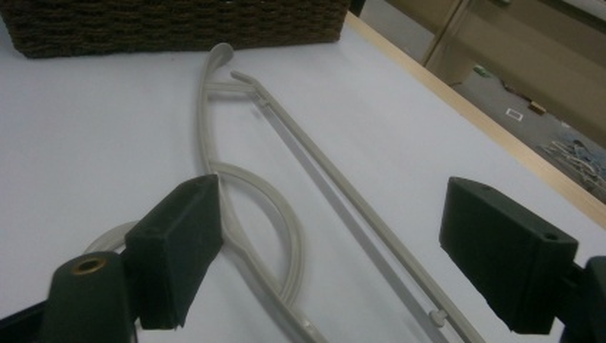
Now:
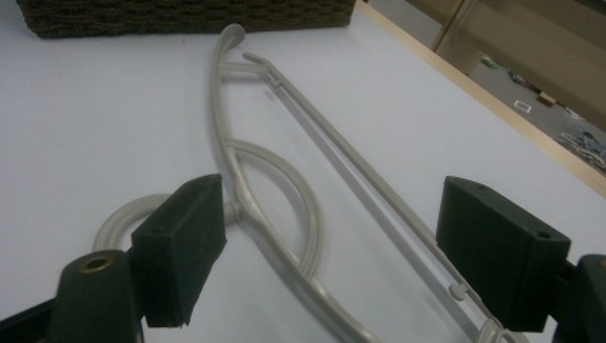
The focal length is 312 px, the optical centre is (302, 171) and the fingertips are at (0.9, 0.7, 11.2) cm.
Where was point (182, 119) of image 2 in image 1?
[167, 140]
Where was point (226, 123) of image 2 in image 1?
[211, 145]
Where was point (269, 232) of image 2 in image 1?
[250, 257]
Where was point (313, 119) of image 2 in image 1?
[299, 139]
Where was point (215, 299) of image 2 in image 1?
[195, 329]
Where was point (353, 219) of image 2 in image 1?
[336, 242]
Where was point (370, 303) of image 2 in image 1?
[351, 330]
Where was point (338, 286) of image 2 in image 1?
[318, 313]
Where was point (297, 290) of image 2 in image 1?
[278, 318]
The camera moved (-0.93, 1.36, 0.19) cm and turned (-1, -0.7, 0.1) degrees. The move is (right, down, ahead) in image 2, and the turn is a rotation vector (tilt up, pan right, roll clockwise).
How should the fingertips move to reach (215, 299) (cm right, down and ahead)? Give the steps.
Same point in image 1: (195, 329)
Lens distortion: small
Without the rotation = (195, 329) rotated by (1, 0.7, -0.1) degrees = (200, 322)
Parallax in y = 322 − 299 = 23 px
Pixels from centre = 322 − 171 = 151 px
Depth = (focal length × move down − pixels from centre × move ahead) ÷ parallax = (312 × 1.36 − 151 × 0.19) ÷ 23 = (424.32 − 28.69) ÷ 23 = 395.63 ÷ 23 = 17.2 cm
Right of the camera = (x − centre x) × depth ÷ focal length = (215 − 302) × 17.2 ÷ 312 = -4.8 cm
Down from the camera = (y − centre y) × depth ÷ focal length = (299 − 171) × 17.2 ÷ 312 = 7.1 cm
Offset = (right, down, depth) − fingertips = (-4.8, 7.1, 17.2) − (0.9, 0.7, 11.2) = (-5.7, 6.4, 6.0) cm
Would the fingertips close on that exact spot? no
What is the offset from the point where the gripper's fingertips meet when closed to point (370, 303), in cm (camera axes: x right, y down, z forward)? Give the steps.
Same point in image 1: (351, 330)
Lens distortion: small
Without the rotation = (351, 330) rotated by (1, 0.7, -0.1) degrees = (355, 323)
Parallax in y = 323 − 303 = 20 px
Pixels from centre = 323 − 171 = 152 px
Depth = (focal length × move down − pixels from centre × move ahead) ÷ parallax = (312 × 1.36 − 152 × 0.19) ÷ 20 = (424.32 − 28.88) ÷ 20 = 395.44 ÷ 20 = 19.8 cm
Right of the camera = (x − centre x) × depth ÷ focal length = (370 − 302) × 19.8 ÷ 312 = 4.3 cm
Down from the camera = (y − centre y) × depth ÷ focal length = (303 − 171) × 19.8 ÷ 312 = 8.4 cm
Offset = (right, down, depth) − fingertips = (4.3, 8.4, 19.8) − (0.9, 0.7, 11.2) = (3.4, 7.7, 8.6) cm
Would the fingertips close on that exact spot? no
